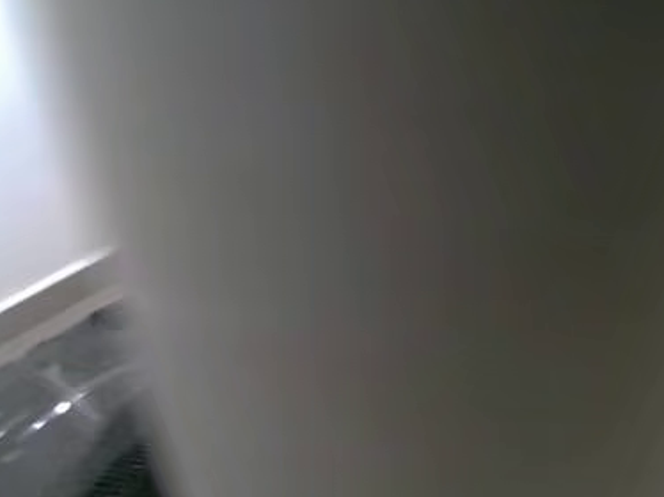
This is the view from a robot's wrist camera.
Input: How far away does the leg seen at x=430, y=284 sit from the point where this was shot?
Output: Approximately 50 mm
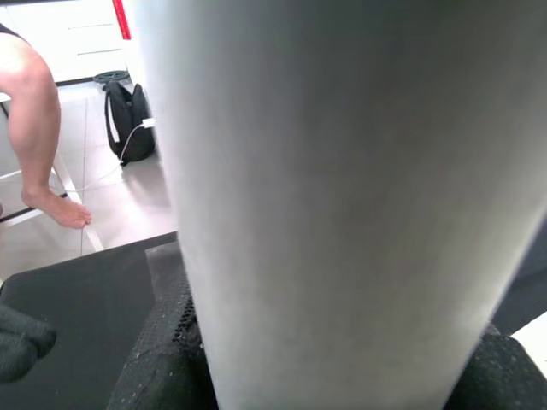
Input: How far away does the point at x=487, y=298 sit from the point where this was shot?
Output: Approximately 54 mm
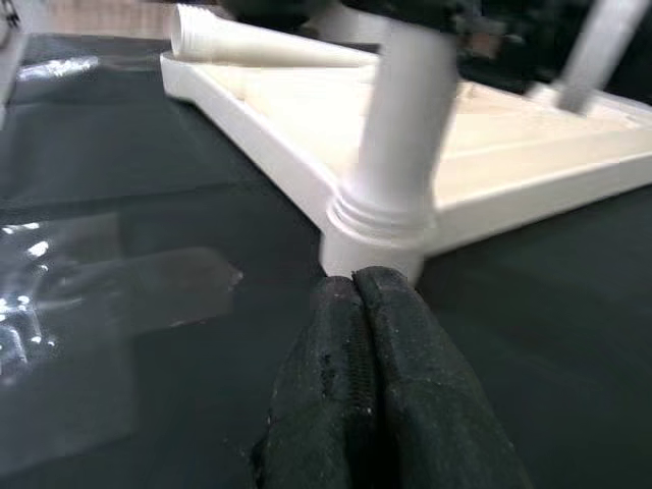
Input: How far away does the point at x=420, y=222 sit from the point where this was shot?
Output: Approximately 172 mm
